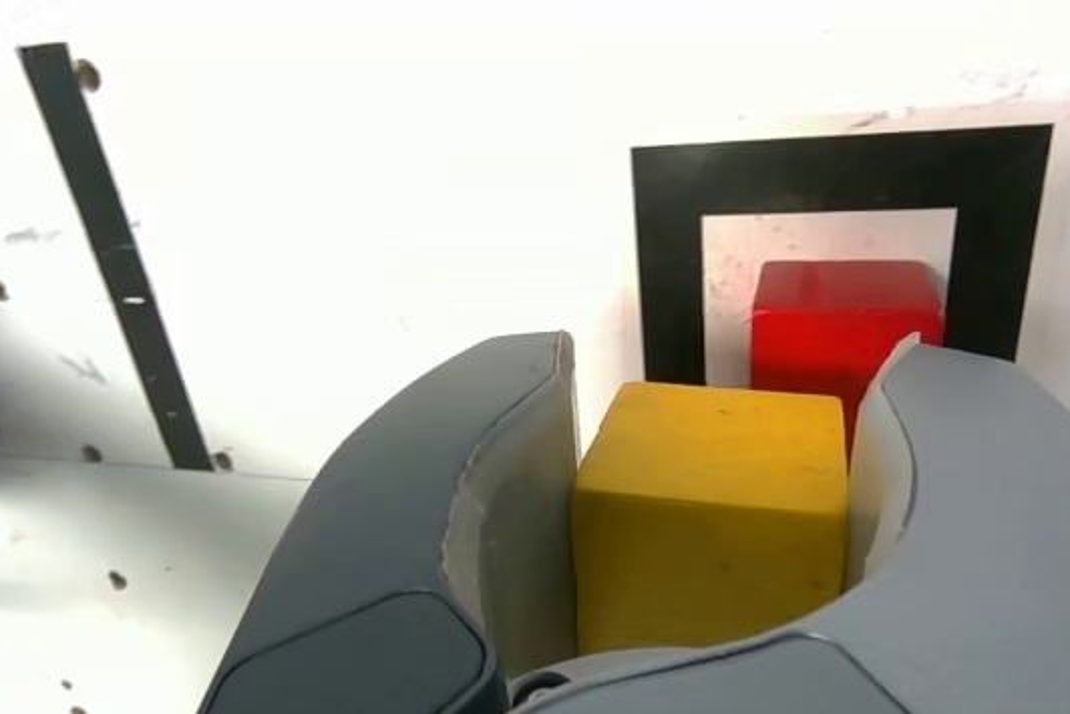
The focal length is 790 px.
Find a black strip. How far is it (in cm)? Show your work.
Position in the image: (47, 61)
Edges: (41, 45), (191, 470)
Apparent size = √((191 − 41)² + (470 − 45)²) = 451 px
Actual size ≈ 14.9 cm
Distance from the camera = focal length × actual size ÷ apparent size = 790 × 14.9 ÷ 451 = 26.1 cm
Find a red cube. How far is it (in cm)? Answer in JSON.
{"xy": [829, 320], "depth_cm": 17.0}
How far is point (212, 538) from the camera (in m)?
0.316
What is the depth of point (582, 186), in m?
0.210
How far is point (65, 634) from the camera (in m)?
0.378
